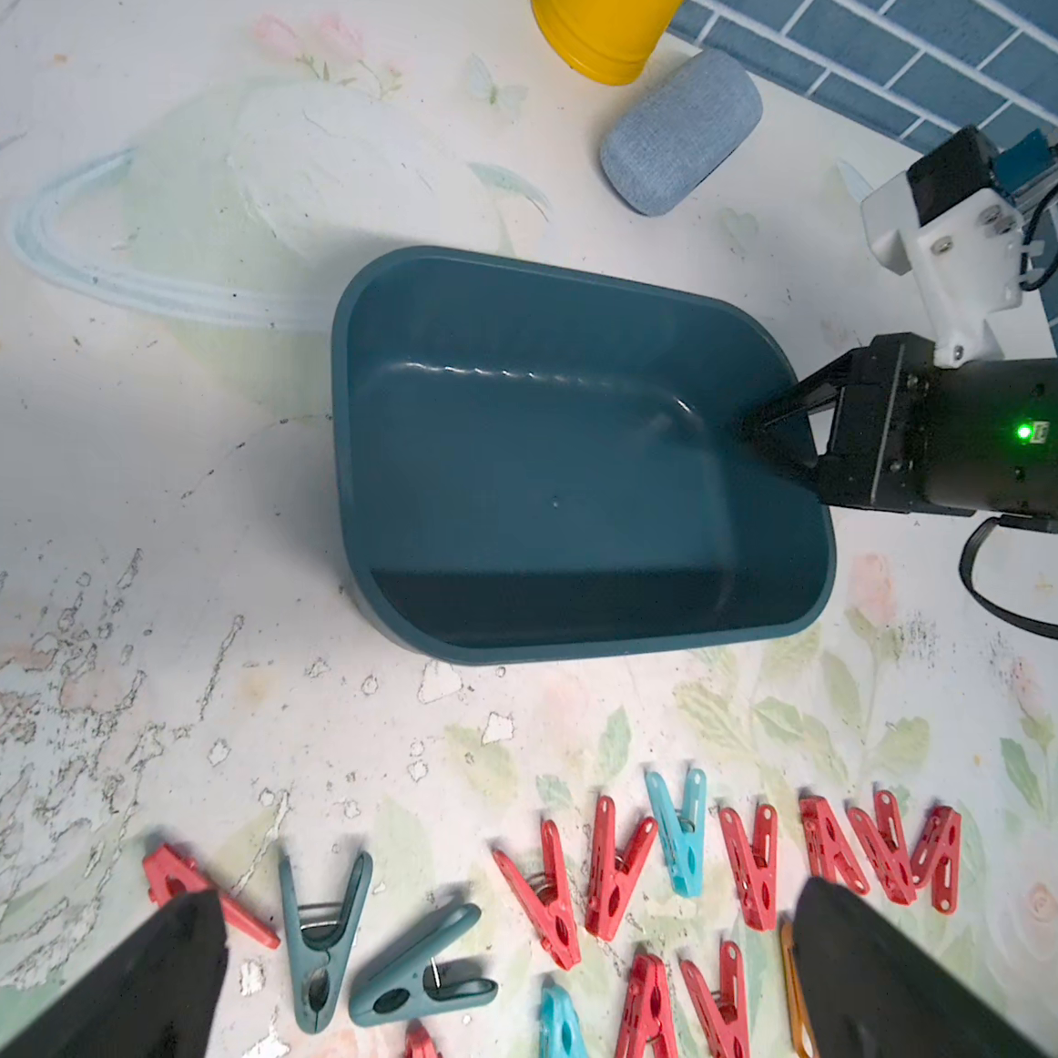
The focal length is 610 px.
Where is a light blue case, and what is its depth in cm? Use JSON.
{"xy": [682, 130], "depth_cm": 38.8}
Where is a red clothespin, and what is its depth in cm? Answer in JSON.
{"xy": [172, 873], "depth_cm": 21.8}
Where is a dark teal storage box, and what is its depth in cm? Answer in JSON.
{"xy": [566, 517], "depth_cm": 32.7}
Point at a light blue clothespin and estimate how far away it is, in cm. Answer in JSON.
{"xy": [682, 824], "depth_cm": 31.0}
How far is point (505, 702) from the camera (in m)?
0.293
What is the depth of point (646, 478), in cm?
35.3
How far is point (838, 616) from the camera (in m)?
0.393
